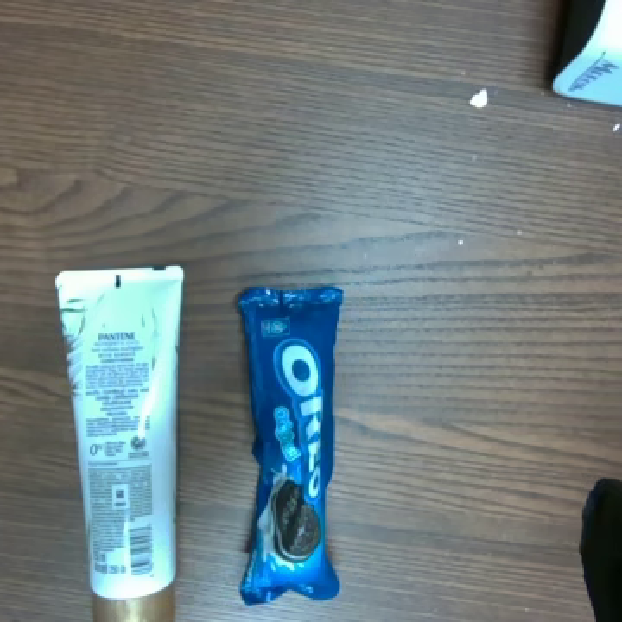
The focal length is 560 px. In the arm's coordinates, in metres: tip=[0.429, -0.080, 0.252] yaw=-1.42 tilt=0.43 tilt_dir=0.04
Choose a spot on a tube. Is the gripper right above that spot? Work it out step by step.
Tube: at (121, 303)
Going straight down, the gripper lands at: (259, 358)
Error right in the image ≈ -0.082 m
Error up in the image ≈ 0.031 m
Image right, in the arm's axes = (cos(yaw), sin(yaw)) = (cos(-1.42), sin(-1.42)) = (0.150, -0.989)
Image up, in the arm's axes = (-sin(yaw), cos(yaw)) = (0.989, 0.150)
Move = error right × image right + error up × image up = -0.082 × (0.150, -0.989) + 0.031 × (0.989, 0.150) = (0.018, 0.086) m
Target = tip + move = (0.429, -0.080) + (0.018, 0.086) = (0.447, 0.006) m
Length of the move = √(0.018² + 0.086²) = 0.088 m
Lined up (within 0.02 m)? 0.088 ≥ 0.02, so no
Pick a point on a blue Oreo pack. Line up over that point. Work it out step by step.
Blue Oreo pack: at (289, 318)
Going straight down, the gripper lands at: (259, 358)
Error right in the image ≈ 0.018 m
Error up in the image ≈ 0.023 m
Image right, in the arm's axes = (cos(yaw), sin(yaw)) = (cos(-1.42), sin(-1.42)) = (0.150, -0.989)
Image up, in the arm's axes = (-sin(yaw), cos(yaw)) = (0.989, 0.150)
Move = error right × image right + error up × image up = 0.018 × (0.150, -0.989) + 0.023 × (0.989, 0.150) = (0.025, -0.014) m
Target = tip + move = (0.429, -0.080) + (0.025, -0.014) = (0.454, -0.094) m
Length of the move = √(0.025² + (-0.014)²) = 0.029 m
Lined up already (within 0.02 m)? 0.029 ≥ 0.02, so no
